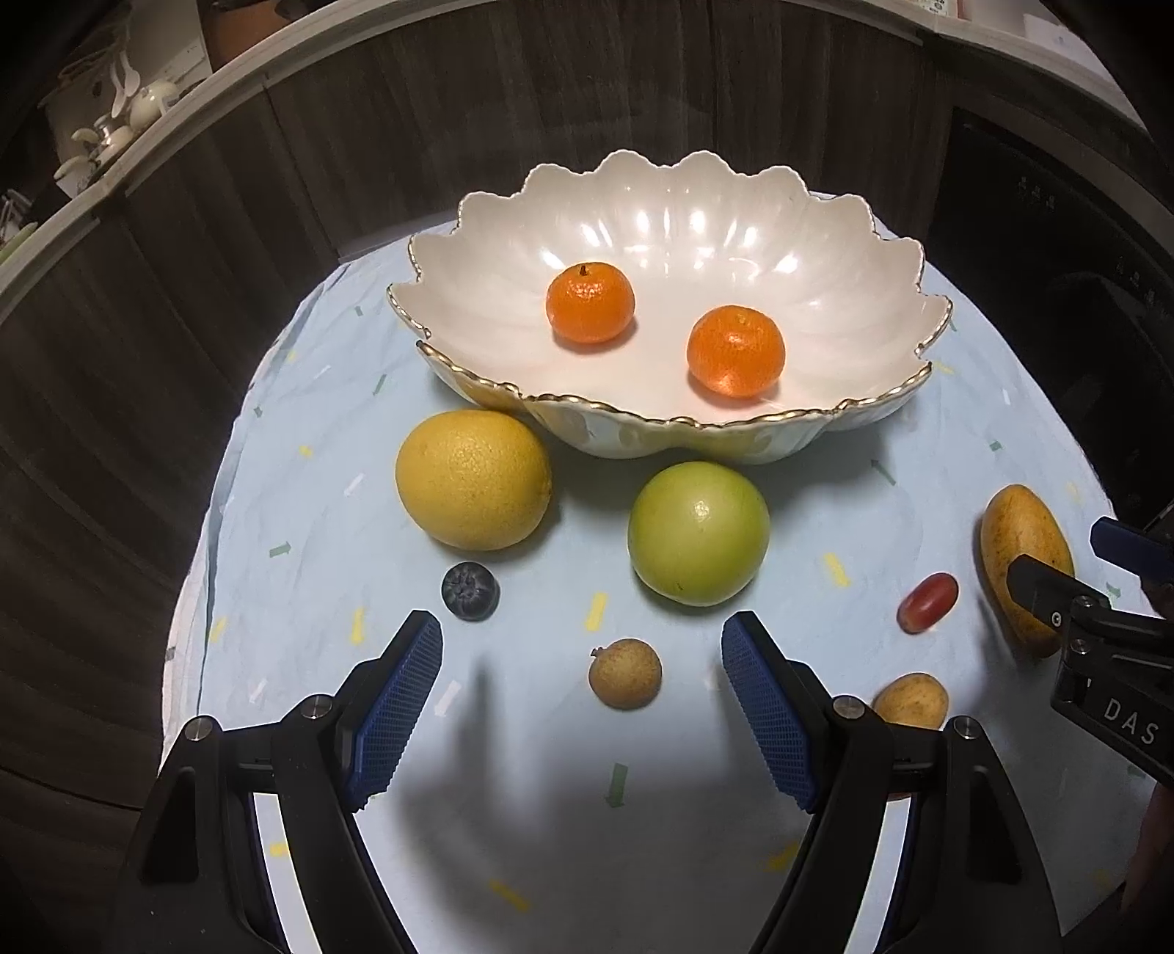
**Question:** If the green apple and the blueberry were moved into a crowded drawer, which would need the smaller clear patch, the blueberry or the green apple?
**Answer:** the blueberry

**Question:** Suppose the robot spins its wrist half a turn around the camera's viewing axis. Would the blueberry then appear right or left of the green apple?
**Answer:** right

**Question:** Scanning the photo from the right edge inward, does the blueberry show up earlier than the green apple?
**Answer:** no

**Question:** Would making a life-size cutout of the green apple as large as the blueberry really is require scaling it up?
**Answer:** no

